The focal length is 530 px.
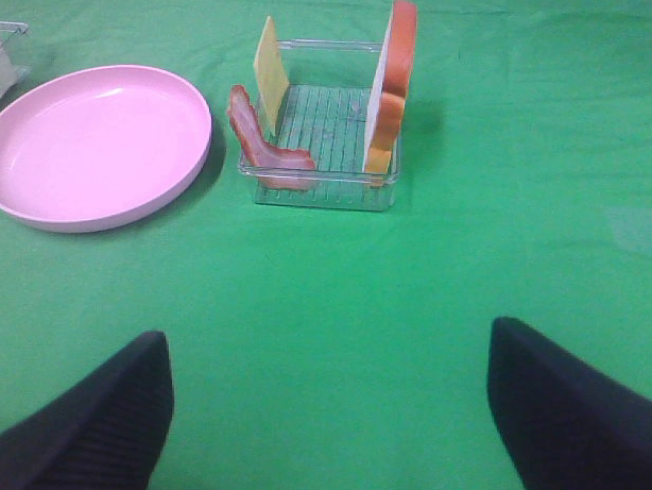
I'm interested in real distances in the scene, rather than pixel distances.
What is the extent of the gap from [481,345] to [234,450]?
18.2 cm

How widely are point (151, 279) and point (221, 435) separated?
0.14m

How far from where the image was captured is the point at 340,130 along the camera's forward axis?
1.711 ft

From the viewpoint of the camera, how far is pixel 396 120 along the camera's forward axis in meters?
0.41

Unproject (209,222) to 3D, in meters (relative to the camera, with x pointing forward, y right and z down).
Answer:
(0.452, -0.099, -0.019)

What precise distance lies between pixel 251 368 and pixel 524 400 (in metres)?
0.29

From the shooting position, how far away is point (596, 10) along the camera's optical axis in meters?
0.65

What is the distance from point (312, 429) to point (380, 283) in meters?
0.12

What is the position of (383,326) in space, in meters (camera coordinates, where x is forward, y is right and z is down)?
(0.391, 0.042, 0.060)

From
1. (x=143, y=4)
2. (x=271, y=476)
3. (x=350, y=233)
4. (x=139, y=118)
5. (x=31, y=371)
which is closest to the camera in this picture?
(x=271, y=476)

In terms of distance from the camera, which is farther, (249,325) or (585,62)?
(585,62)

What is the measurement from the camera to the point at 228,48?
608 millimetres

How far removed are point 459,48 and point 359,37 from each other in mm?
116

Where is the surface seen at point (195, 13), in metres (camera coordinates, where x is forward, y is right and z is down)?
(0.652, -0.162, -0.288)

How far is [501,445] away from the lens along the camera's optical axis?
341 mm

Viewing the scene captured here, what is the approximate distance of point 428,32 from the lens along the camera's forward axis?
0.62 metres

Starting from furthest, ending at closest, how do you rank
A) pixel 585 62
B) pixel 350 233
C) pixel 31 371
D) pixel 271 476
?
pixel 585 62
pixel 350 233
pixel 31 371
pixel 271 476

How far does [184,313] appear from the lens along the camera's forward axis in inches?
15.73

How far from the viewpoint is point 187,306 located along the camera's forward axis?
15.85 inches

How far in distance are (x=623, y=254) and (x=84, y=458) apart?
44.4 cm

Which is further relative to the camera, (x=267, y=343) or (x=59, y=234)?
(x=59, y=234)

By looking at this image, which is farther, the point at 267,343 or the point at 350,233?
the point at 350,233

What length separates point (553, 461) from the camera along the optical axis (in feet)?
0.31
